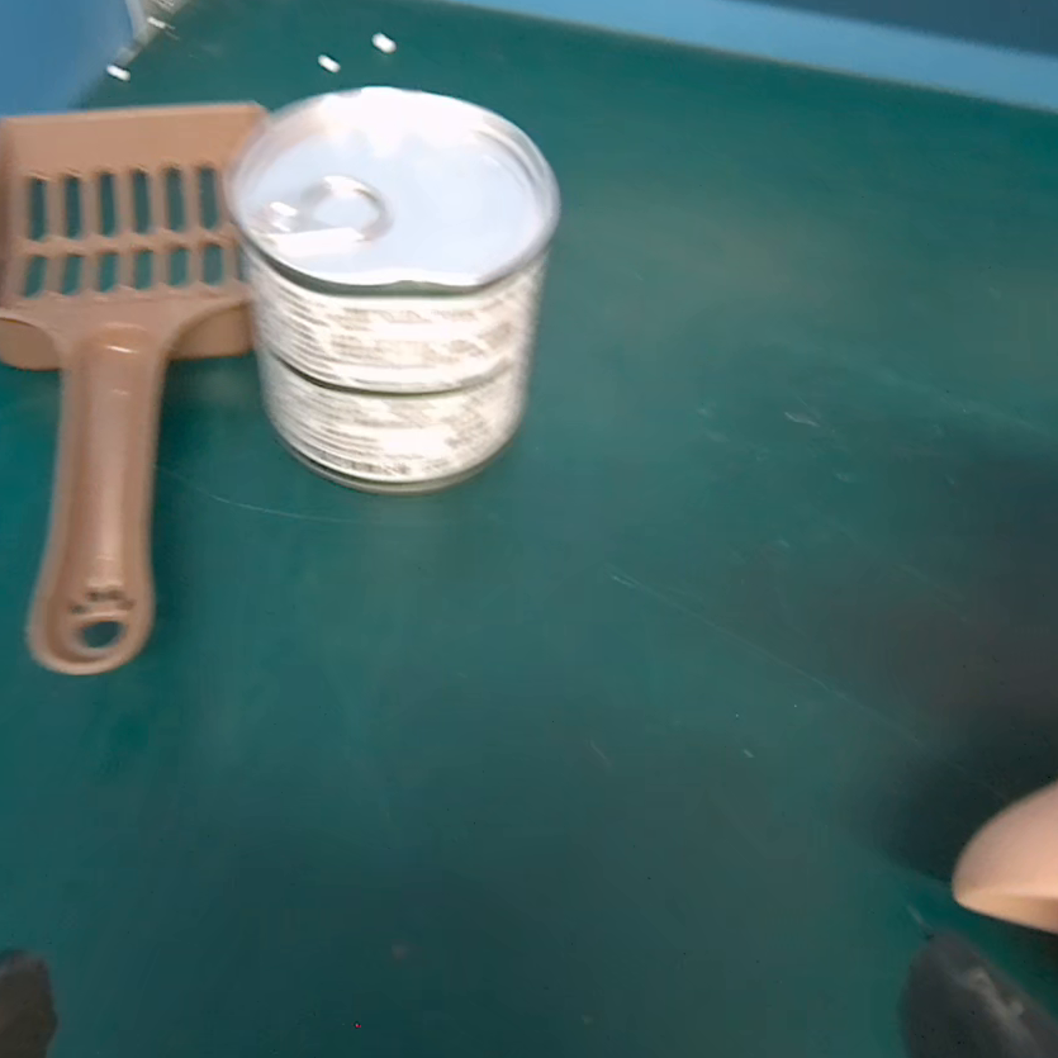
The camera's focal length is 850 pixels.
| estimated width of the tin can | 6.6cm |
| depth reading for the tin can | 19.2cm |
